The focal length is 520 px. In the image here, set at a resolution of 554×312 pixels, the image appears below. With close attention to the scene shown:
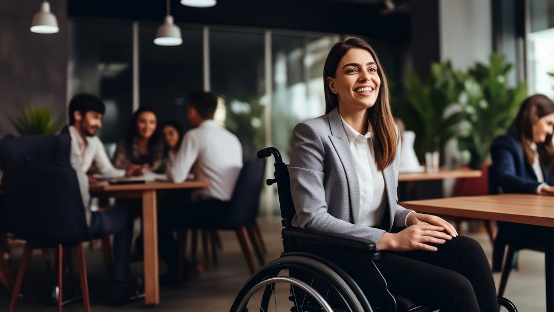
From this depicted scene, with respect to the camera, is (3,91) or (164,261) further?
(3,91)

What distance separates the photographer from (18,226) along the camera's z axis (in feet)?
8.88

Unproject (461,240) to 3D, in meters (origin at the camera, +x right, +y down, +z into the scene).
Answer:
(0.58, 0.26, 1.62)

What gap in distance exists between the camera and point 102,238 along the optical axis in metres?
3.28

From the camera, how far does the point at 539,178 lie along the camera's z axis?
2703 mm

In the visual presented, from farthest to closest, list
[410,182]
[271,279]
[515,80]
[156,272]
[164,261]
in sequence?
[515,80] → [410,182] → [164,261] → [156,272] → [271,279]

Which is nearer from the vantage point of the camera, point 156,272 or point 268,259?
point 156,272

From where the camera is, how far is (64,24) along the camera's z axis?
5777 mm

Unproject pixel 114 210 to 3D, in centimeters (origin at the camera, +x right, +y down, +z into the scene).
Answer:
(-95, 32, 306)

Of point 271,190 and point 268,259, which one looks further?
point 271,190

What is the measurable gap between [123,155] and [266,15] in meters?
3.38

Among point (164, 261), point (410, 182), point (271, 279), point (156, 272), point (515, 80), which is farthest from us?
point (515, 80)

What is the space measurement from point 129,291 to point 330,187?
6.36ft

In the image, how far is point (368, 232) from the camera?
152 centimetres

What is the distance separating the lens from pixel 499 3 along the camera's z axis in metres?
6.87

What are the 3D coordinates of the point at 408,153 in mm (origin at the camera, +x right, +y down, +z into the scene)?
(1137, -24, 4520)

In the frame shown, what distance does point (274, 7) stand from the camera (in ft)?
23.1

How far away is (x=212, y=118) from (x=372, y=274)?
2578 millimetres

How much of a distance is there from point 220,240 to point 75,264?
4.29ft

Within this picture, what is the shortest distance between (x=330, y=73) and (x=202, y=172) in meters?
2.09

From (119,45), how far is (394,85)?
12.7 ft

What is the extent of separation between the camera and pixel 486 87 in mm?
6090

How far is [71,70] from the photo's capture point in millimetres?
6320
